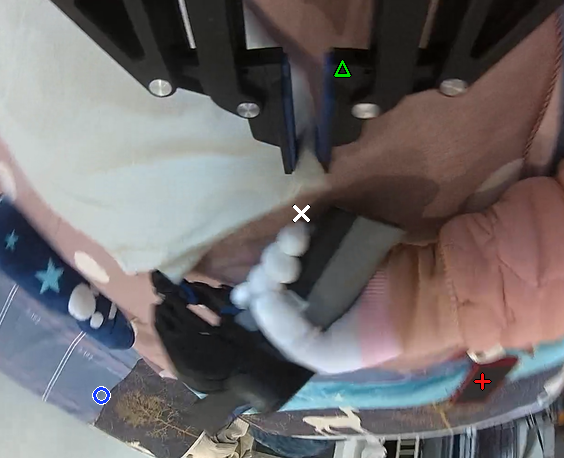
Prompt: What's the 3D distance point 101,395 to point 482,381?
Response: The actual distance between point 101,395 and point 482,381 is close to 49.2 in.

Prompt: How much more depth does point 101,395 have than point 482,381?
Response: Taking point 482,381 as the reference, point 101,395 is farther away by 20.2 in.

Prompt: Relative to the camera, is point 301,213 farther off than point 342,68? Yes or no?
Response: Yes.

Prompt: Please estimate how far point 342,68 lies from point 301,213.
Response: The distance from point 342,68 to point 301,213 is 4.9 in.

